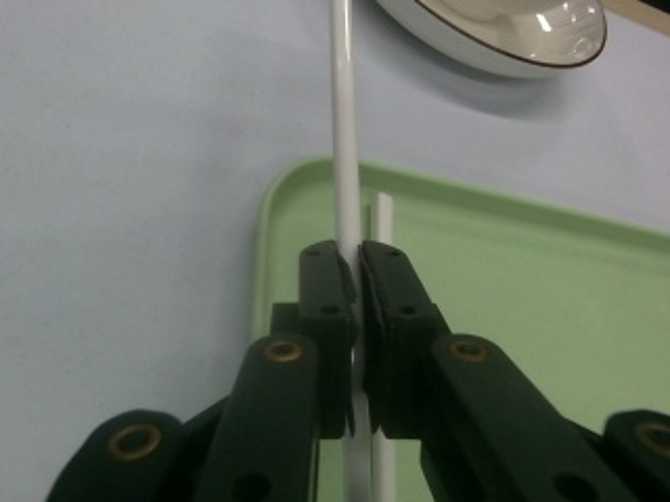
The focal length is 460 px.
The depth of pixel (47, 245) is 5 in.
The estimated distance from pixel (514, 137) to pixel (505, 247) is 3 in.
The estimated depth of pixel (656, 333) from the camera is 9 in.
